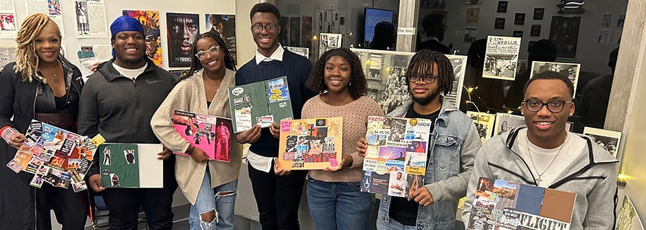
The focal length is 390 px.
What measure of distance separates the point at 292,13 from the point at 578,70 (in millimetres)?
2249

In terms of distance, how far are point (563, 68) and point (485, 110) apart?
0.49 m

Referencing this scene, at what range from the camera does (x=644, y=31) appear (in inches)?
76.5

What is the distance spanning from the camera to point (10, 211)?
2.28 m

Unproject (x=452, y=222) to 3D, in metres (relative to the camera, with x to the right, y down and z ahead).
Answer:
(0.60, 0.50, 1.80)

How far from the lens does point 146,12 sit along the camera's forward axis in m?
3.15

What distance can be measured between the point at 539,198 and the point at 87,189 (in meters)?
2.39

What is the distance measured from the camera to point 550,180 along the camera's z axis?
1.33m

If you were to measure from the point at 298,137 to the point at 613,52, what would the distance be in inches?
68.5

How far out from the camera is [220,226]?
2.36 m

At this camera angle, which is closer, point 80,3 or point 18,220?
point 18,220

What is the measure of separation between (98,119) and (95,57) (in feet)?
3.55

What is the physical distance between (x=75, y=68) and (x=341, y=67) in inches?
63.1

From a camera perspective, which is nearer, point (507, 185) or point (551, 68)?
point (507, 185)

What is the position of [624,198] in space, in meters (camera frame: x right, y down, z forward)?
(1.32, 0.37, 1.71)

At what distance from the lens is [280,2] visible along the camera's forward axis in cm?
360

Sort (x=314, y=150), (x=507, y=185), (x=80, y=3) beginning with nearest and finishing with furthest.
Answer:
(x=507, y=185) < (x=314, y=150) < (x=80, y=3)

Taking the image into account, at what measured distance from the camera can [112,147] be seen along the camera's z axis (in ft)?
6.98

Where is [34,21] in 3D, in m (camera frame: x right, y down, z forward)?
(-1.56, -0.51, 2.11)

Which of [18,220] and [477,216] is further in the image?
[18,220]

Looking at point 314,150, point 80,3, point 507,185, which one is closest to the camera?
point 507,185

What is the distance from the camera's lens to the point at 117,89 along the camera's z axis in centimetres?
209

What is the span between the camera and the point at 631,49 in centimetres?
200
